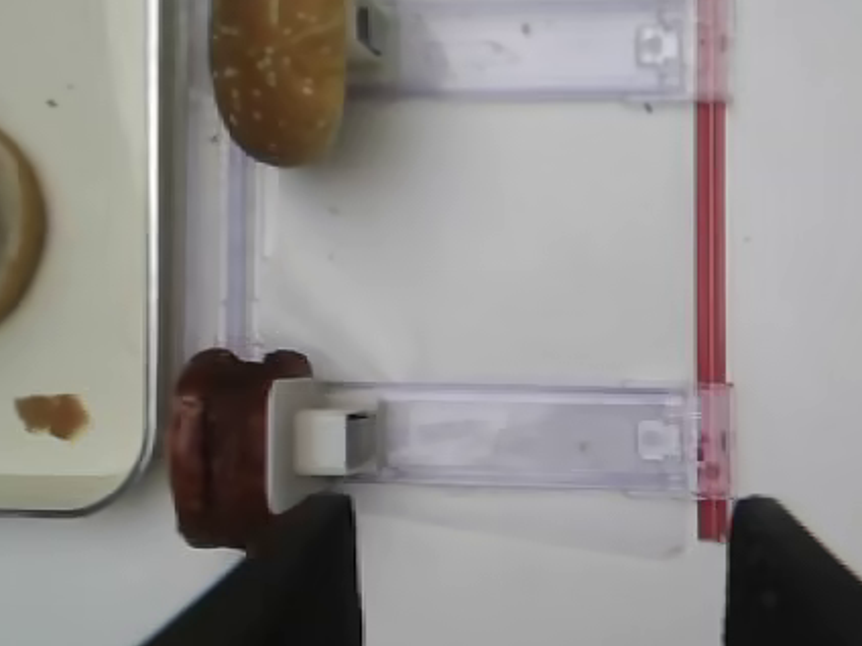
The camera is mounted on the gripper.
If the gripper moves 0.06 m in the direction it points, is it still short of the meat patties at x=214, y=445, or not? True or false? true
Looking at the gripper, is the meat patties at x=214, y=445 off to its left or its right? left
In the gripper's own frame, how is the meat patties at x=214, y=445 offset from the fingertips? left 0.095 m, down 0.072 m, forward 0.156 m
